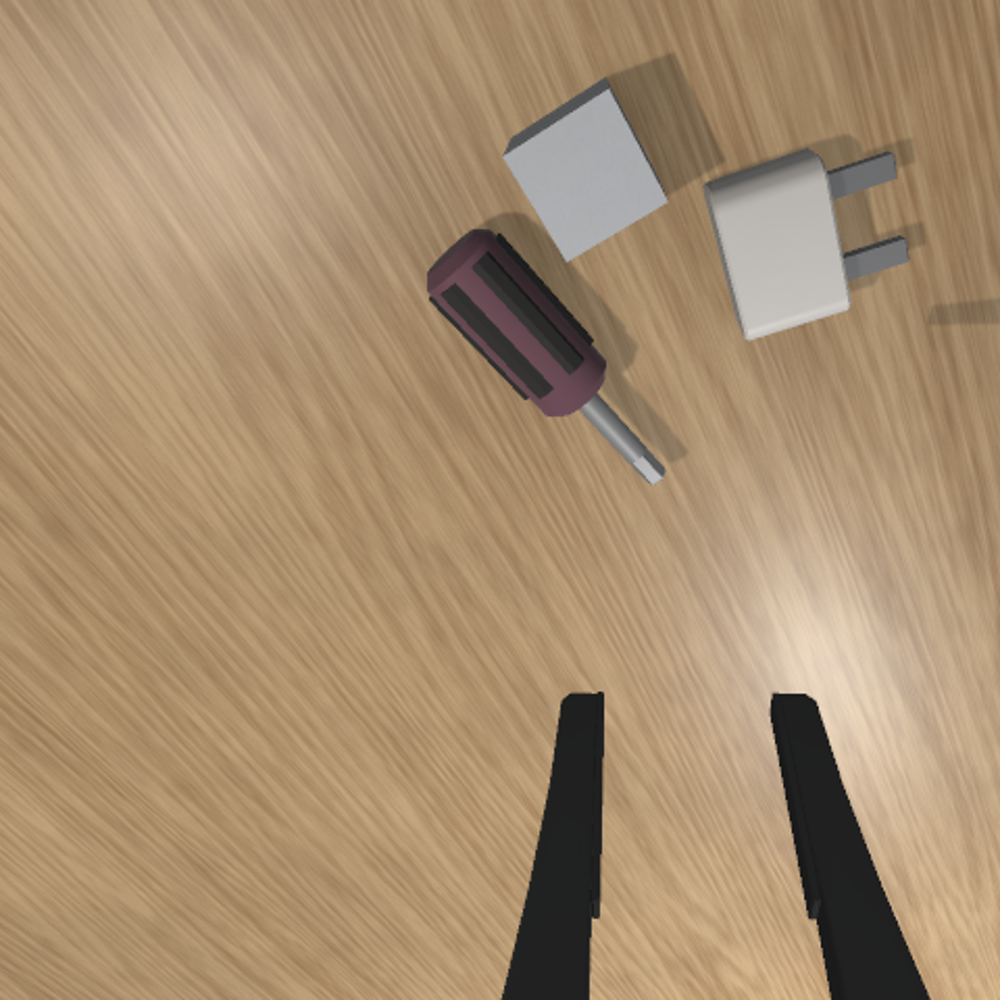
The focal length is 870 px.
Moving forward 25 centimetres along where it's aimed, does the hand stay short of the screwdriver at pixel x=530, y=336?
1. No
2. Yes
1. No
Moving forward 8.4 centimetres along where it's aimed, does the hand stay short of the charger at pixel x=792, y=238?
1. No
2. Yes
2. Yes
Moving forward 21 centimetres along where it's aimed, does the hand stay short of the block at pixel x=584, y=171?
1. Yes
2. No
2. No
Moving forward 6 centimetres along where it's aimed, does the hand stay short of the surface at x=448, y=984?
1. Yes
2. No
1. Yes
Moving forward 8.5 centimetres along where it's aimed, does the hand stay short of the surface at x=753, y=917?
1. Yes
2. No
1. Yes
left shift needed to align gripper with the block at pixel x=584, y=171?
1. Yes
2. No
1. Yes
